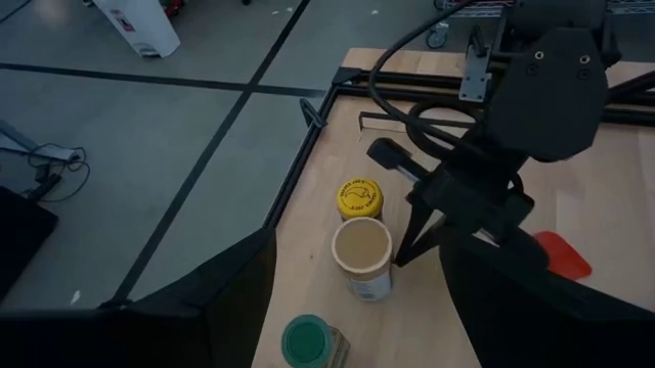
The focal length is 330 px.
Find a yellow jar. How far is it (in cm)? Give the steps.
Location: (358, 197)
Edges: (336, 200), (383, 197)
Apparent size = sqrt((383 - 336)**2 + (200 - 197)**2) = 47 px
Actual size ~ 4.9 cm
Depth = focal length * actual size / apparent size = 330 * 4.9 / 47 = 34.4 cm
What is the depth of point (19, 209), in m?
1.585
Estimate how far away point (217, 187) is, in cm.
175.6
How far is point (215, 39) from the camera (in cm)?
265.4
